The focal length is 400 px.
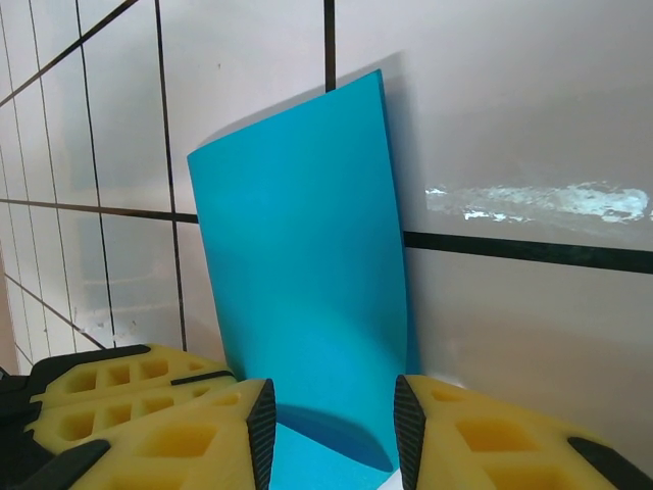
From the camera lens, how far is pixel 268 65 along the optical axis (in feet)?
0.421

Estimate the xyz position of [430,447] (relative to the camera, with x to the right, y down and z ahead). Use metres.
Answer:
(0.018, 0.033, 0.068)

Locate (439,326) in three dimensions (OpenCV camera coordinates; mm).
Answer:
(28, 19, 99)

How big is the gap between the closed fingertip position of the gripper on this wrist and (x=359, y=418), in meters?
0.029

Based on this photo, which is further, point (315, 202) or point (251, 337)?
point (251, 337)

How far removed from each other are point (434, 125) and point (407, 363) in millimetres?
59

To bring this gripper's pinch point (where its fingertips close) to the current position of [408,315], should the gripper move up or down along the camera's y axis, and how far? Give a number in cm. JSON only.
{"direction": "up", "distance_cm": 1.8}

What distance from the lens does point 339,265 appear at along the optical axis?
0.114 meters

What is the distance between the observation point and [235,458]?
2.53 inches

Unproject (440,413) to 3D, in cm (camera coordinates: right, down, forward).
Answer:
(2.0, 2.9, 7.1)

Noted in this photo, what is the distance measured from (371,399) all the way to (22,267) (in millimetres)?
494

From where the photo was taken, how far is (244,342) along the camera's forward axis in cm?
15.2

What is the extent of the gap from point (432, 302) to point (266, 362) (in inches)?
2.77

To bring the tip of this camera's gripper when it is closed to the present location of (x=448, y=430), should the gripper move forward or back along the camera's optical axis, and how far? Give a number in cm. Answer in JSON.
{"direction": "back", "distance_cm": 2.7}

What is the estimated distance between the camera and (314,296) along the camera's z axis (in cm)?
12.2

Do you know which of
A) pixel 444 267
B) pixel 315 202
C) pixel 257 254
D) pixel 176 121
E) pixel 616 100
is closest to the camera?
pixel 616 100

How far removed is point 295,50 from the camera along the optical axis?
0.392 feet

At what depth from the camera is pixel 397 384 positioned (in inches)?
3.72

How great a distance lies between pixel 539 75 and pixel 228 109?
10.5cm

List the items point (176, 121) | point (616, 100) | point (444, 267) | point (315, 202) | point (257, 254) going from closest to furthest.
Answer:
point (616, 100) < point (444, 267) < point (315, 202) < point (257, 254) < point (176, 121)

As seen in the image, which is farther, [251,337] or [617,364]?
[251,337]

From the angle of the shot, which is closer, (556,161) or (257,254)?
(556,161)

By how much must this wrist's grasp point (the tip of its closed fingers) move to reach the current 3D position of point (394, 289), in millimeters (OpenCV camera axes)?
(15, -24, 9)

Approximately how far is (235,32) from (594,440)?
14.8cm

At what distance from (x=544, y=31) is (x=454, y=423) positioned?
74 millimetres

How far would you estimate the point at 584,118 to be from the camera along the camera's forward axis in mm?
73

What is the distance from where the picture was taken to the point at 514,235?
8.4cm
